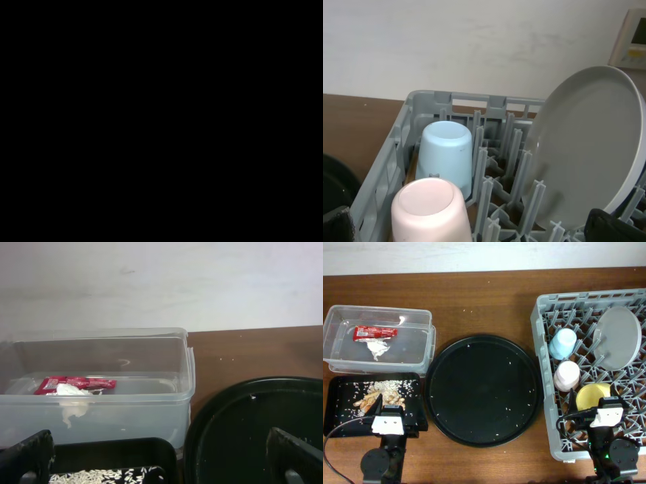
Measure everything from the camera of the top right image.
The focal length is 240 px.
From the wrist camera view, how far is the pink cup at 431,220 from the fingertips?
(A) 18 cm
(B) 8 cm
-> B
From the wrist camera view, how far is the light-blue cup at 446,159 from the fingertips?
(A) 32 cm
(B) 17 cm
(C) 9 cm
-> B
